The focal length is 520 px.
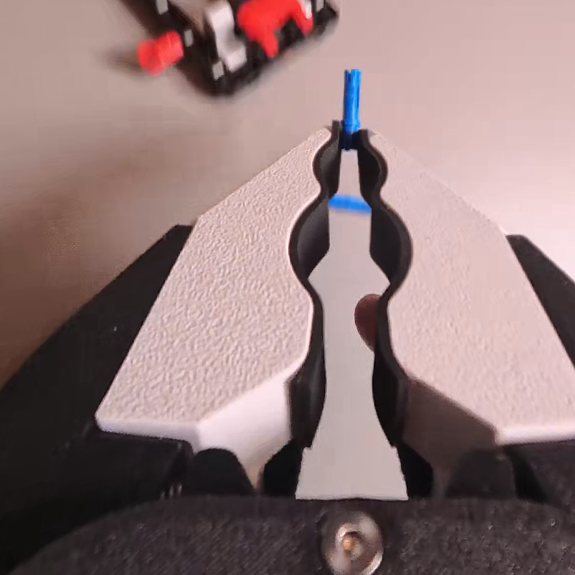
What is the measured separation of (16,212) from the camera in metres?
0.190

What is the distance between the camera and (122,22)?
19.0cm

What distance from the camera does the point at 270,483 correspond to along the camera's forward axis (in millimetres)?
193

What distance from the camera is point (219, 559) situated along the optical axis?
0.056 meters

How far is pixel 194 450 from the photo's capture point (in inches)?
2.75

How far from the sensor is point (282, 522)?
0.058 metres

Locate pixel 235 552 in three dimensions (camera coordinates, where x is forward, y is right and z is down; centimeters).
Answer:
(5.6, -0.4, 2.3)

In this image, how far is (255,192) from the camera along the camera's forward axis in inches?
4.12

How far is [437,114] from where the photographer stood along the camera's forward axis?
195 millimetres

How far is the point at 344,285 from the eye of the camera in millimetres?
194

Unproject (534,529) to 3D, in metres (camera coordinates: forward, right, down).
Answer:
(0.054, 0.025, 0.023)
